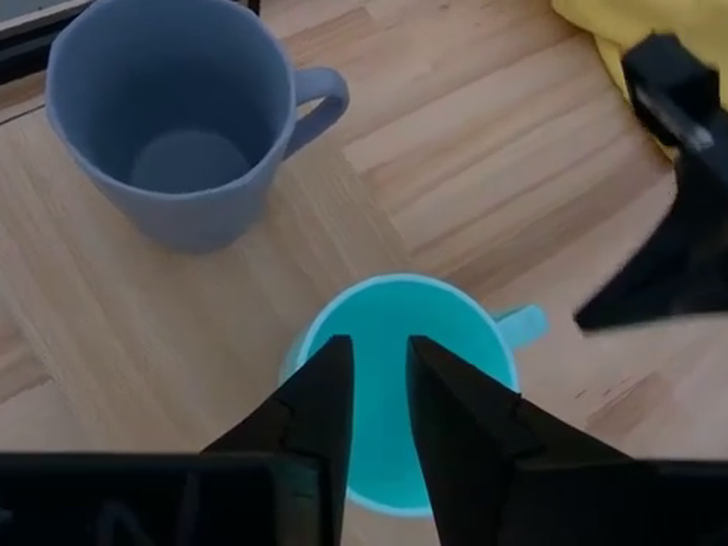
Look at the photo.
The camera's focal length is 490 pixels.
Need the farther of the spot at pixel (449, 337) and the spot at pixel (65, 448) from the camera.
spot at pixel (65, 448)
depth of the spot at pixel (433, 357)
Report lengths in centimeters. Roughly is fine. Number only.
9
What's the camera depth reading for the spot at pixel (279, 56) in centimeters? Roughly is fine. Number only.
19
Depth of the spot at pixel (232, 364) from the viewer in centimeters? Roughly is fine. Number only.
25
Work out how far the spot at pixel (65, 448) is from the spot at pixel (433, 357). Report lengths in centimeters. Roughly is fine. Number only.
26
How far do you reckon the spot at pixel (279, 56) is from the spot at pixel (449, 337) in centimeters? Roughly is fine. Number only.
13
